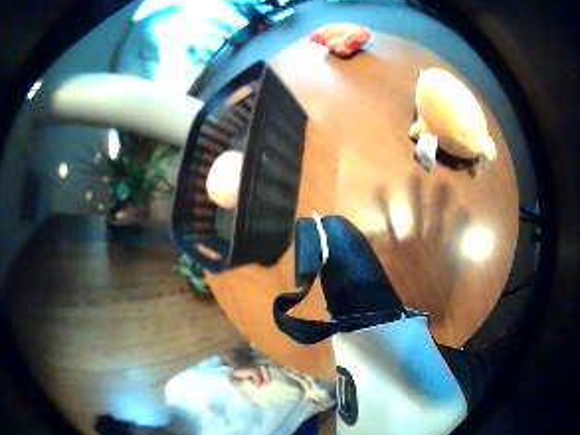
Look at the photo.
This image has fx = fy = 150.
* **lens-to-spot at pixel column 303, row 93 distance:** 27 cm.
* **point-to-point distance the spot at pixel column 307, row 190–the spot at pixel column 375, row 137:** 14 cm.
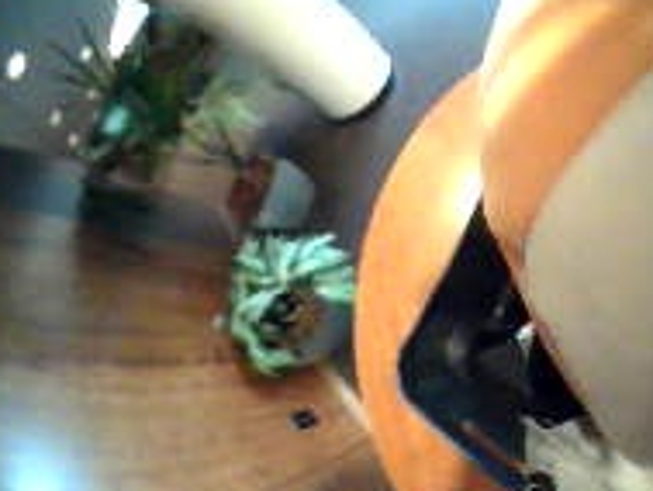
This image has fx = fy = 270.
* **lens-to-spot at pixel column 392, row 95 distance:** 149 cm.
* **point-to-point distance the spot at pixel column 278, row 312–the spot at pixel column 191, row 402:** 49 cm.
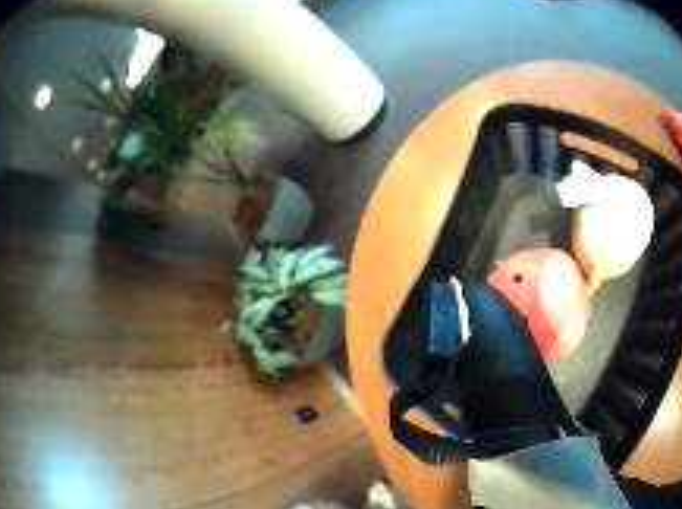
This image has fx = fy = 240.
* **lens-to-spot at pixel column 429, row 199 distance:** 45 cm.
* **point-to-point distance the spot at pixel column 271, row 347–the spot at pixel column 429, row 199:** 90 cm.
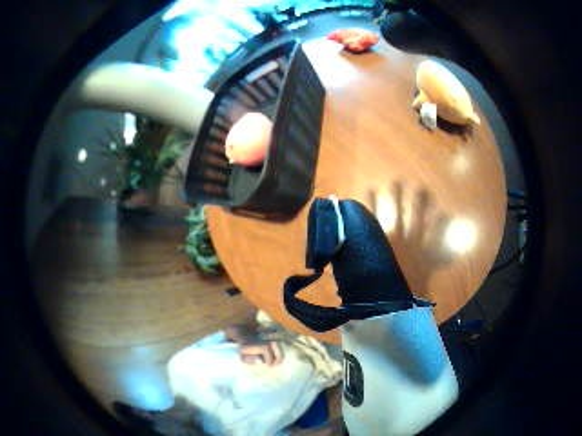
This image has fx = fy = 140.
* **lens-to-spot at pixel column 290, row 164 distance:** 17 cm.
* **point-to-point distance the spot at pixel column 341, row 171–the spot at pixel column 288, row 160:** 11 cm.
